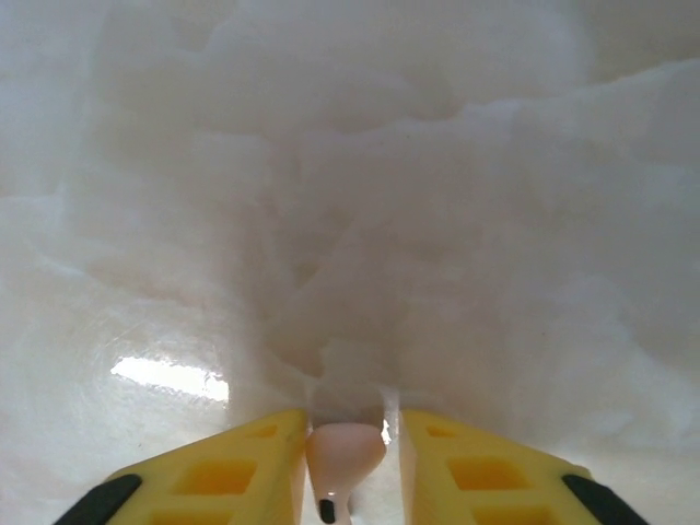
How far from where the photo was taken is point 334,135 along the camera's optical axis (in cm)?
7.5

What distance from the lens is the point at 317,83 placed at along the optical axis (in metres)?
0.073

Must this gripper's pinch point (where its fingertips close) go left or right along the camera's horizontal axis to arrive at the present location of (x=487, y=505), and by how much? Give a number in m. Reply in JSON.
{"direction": "right", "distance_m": 0.018}

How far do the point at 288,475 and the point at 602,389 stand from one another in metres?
0.066

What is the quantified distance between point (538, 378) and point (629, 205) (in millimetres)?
38

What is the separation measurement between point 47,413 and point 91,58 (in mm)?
75

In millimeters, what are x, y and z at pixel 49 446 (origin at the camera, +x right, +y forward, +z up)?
(-68, 97, -41)

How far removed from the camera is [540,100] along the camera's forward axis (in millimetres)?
73

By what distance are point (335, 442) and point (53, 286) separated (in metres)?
0.065

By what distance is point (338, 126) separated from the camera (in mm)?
75

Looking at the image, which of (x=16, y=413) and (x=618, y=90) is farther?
(x=16, y=413)

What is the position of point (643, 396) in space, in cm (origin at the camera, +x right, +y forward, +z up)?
(6.2, 8.9, -2.7)

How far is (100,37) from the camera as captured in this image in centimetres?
7.2

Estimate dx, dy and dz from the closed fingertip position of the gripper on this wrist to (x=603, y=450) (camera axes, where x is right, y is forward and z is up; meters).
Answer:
(0.055, 0.000, -0.005)

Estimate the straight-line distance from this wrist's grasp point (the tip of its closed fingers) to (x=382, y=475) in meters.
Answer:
0.014

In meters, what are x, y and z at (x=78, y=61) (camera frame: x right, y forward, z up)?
(-0.047, 0.073, 0.035)

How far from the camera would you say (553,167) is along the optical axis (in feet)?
0.249

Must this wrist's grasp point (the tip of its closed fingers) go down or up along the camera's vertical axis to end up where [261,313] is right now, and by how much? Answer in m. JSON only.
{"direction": "up", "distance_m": 0.026}

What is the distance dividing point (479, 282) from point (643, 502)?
6.8 centimetres

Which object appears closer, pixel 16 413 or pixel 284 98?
pixel 284 98

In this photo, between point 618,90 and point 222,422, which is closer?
point 618,90

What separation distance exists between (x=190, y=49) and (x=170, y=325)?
5.2cm

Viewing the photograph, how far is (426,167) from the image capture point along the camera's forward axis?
0.252 feet

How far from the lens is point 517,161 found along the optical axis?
0.076m

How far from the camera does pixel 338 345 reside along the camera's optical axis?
0.087 meters
